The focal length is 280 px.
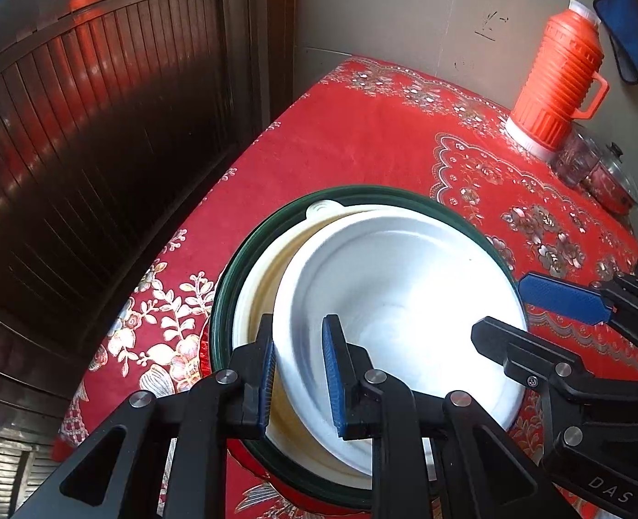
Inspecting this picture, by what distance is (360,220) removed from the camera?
13.5 centimetres

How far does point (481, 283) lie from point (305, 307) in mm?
101

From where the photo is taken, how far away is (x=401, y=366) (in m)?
0.141

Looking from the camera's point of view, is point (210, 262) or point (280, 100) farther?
point (280, 100)

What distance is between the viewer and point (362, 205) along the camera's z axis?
16.0cm

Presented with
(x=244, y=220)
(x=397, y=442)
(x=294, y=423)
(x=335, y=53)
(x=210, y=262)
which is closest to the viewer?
(x=397, y=442)

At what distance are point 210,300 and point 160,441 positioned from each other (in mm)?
150

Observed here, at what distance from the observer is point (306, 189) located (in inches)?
10.74

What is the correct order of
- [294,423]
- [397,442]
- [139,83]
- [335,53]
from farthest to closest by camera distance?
[335,53], [139,83], [294,423], [397,442]

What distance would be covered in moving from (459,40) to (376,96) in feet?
1.062

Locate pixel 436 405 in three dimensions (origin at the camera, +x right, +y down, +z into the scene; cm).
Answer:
(3.6, 4.3, 7.1)

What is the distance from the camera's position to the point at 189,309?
195 mm

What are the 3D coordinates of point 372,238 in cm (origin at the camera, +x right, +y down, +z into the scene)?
(2.7, -1.1, 14.3)

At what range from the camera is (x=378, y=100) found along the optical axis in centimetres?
41.0

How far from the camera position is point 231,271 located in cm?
13.1

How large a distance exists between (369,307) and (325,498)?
100 mm

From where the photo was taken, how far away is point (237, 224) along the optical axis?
242mm

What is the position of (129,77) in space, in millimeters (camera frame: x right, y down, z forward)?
(-270, -268, 279)

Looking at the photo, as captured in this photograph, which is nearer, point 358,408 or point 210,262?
point 358,408

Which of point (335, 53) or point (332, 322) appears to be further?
point (335, 53)

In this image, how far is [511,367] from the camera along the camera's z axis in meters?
0.085

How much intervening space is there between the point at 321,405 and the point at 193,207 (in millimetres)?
588

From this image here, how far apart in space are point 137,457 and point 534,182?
524 mm
